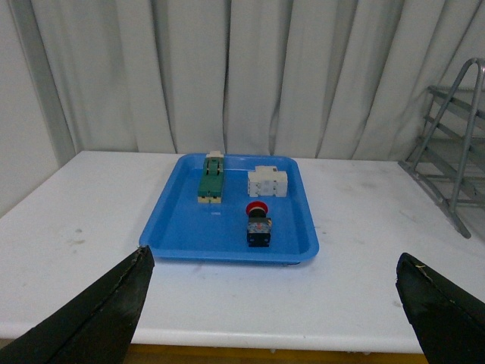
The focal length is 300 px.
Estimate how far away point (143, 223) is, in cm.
52.5
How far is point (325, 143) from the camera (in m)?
0.725
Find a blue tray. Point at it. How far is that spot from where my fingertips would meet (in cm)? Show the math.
Where the fingertips would meet: at (268, 250), depth ≈ 10.2 cm
Blue tray: at (181, 227), depth ≈ 51.9 cm
Forward = object depth − fingertip depth = 51.9 − 10.2 = 41.7 cm
Right of the fingertips ≈ -11.3 cm
Down from the fingertips ≈ 4.8 cm
Total distance = √(forward² + right² + down²) = √(41.7² + (-11.3)² + 4.8²) = 43.5 cm
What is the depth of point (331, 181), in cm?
66.1
